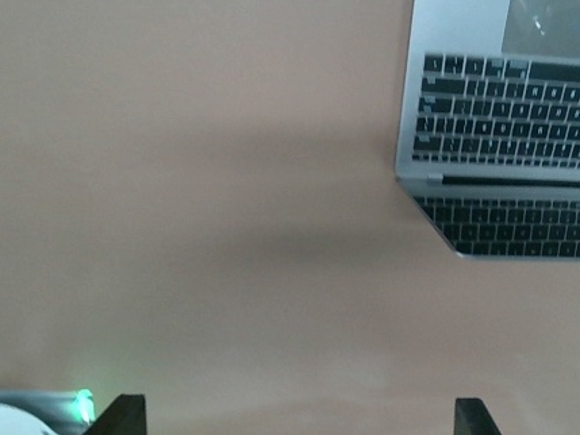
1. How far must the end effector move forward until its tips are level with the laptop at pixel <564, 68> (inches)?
Looks like 13.0 inches.
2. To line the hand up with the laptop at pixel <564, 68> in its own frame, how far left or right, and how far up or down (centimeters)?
You'd move 22.0 centimeters to the right and 16.4 centimeters up.
